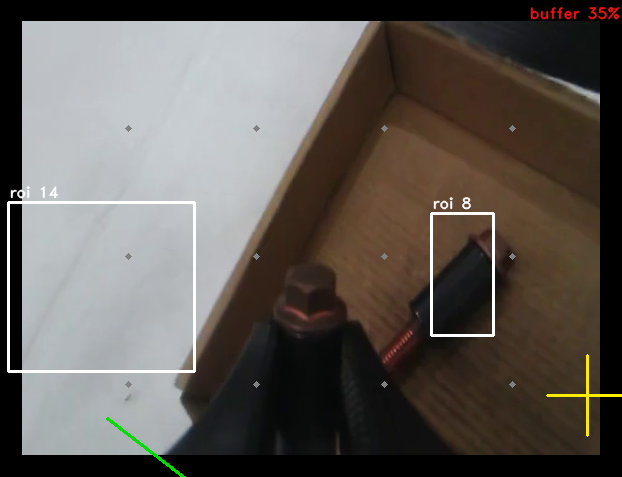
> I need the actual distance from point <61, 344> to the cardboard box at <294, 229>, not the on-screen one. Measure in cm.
around 15.9 cm
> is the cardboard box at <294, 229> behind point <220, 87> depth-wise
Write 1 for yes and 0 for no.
0
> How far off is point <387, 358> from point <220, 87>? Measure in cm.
around 18.6 cm
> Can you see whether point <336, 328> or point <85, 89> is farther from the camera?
point <85, 89>
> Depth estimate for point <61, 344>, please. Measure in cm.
around 26.5 cm
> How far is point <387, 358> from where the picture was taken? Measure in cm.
around 20.6 cm
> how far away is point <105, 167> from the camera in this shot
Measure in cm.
around 28.6 cm
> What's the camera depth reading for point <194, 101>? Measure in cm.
around 28.5 cm
